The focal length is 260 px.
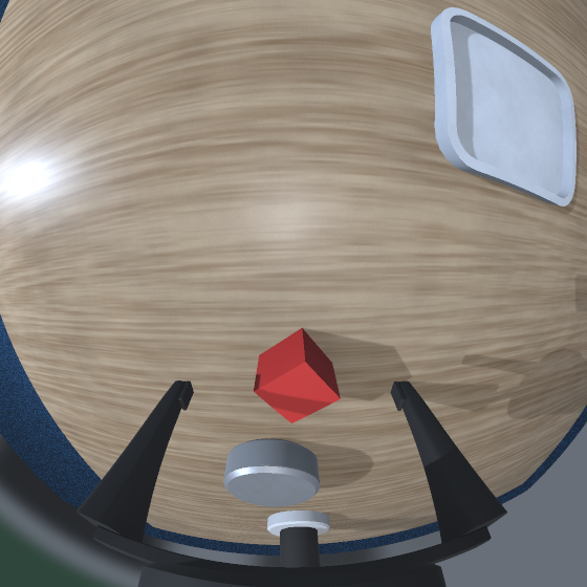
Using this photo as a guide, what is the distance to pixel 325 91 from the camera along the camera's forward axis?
0.108 m

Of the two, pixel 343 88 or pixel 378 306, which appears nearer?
pixel 343 88

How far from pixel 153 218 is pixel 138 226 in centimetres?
1.2

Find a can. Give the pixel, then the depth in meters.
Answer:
[272, 473], 0.168 meters

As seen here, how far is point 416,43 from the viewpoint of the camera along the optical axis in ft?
0.301

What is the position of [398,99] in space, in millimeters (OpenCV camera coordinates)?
(57, -106, 108)

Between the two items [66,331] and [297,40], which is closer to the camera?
[297,40]

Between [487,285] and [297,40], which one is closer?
[297,40]

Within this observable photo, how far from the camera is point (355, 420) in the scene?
19.4 centimetres

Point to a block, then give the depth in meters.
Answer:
[296,377], 0.131 meters

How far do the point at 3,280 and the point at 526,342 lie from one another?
49.6cm

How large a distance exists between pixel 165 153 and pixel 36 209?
0.122 metres

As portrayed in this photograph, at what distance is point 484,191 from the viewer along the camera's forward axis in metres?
0.126

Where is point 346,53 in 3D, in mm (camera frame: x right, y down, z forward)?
(28, -129, 98)

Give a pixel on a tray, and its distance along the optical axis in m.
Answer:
(500,110), 0.102 m

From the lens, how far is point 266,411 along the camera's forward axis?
0.187 metres

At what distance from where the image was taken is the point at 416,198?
130 mm

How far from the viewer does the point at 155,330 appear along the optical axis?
0.159 m

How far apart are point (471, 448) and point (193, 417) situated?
1.035 feet

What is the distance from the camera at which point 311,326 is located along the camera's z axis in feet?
0.521
